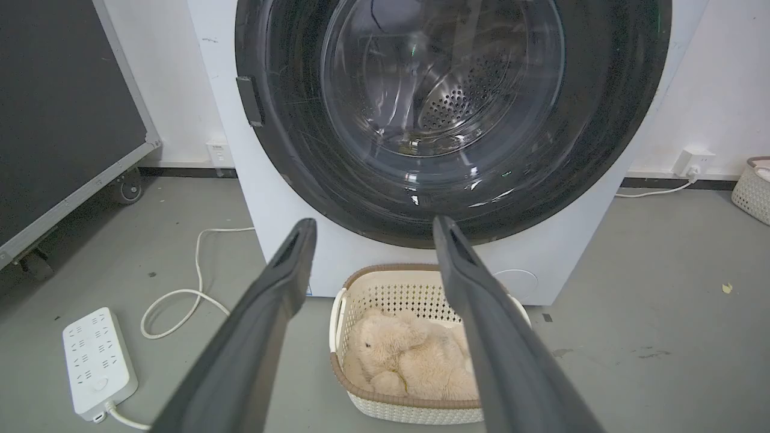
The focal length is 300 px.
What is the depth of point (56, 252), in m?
0.834
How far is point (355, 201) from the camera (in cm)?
45.0
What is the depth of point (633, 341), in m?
0.598
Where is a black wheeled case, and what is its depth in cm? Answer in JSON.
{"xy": [61, 121], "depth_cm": 71.9}
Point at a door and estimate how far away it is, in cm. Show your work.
Position in the image: (289, 151)
Edges: (261, 124), (640, 124)
Span in pixels = 640 - 261 = 379 px
Actual span ≈ 47.0 cm
Depth = focal length × actual span / span in pixels = 300 × 47.0 / 379 = 37.2 cm
